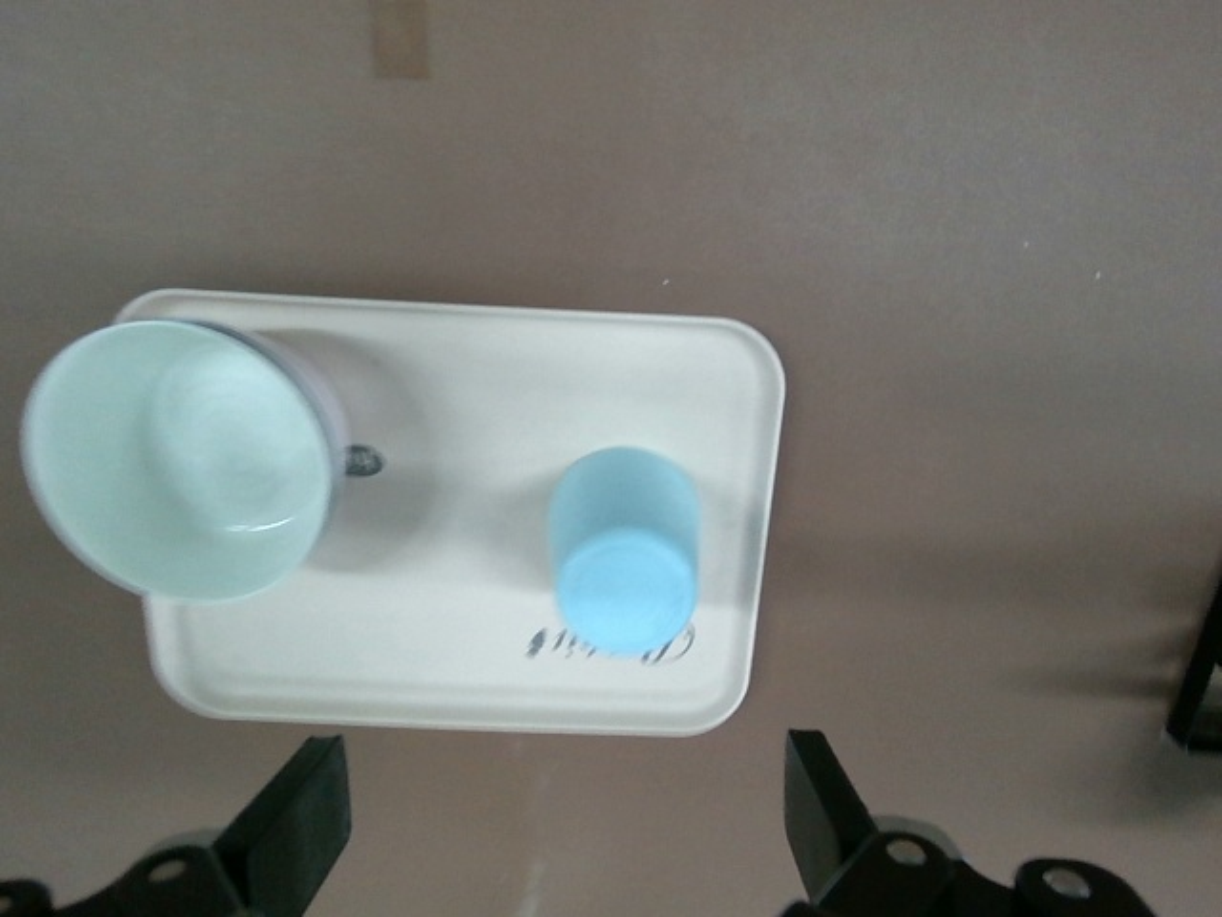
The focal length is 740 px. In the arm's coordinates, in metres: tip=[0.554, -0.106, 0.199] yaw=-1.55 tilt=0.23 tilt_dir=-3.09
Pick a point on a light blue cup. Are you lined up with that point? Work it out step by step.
Light blue cup: at (625, 507)
Where the gripper would land: (588, 505)
Error right in the picture ≈ 0.015 m
Error up in the picture ≈ 0.001 m
Picture right, in the arm's axes = (cos(yaw), sin(yaw)) = (cos(-1.55), sin(-1.55)) = (0.021, -1.000)
Picture up, in the arm's axes = (-sin(yaw), cos(yaw)) = (1.000, 0.021)
Move = error right · picture right + error up · picture up = 0.015 · (0.021, -1.000) + 0.001 · (1.000, 0.021) = (0.001, -0.015) m
Target = tip + move = (0.554, -0.106) + (0.001, -0.015) = (0.555, -0.121) m
Distance to move = √(0.001² + (-0.015)²) = 0.015 m
Lined up (within 0.02 m)? 0.015 < 0.02, so yes
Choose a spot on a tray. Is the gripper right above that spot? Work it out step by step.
Tray: at (417, 619)
Where the gripper would land: (588, 505)
Error right in the picture ≈ -0.092 m
Error up in the picture ≈ -0.082 m
Picture right, in the arm's axes = (cos(yaw), sin(yaw)) = (cos(-1.55), sin(-1.55)) = (0.021, -1.000)
Picture up, in the arm's axes = (-sin(yaw), cos(yaw)) = (1.000, 0.021)
Move = error right · picture right + error up · picture up = -0.092 · (0.021, -1.000) + (-0.082) · (1.000, 0.021) = (-0.084, 0.090) m
Target = tip + move = (0.554, -0.106) + (-0.084, 0.090) = (0.470, -0.016) m
Distance to move = √((-0.084)² + 0.090²) = 0.123 m
Lined up (within 0.02 m)? 0.123 ≥ 0.02, so no
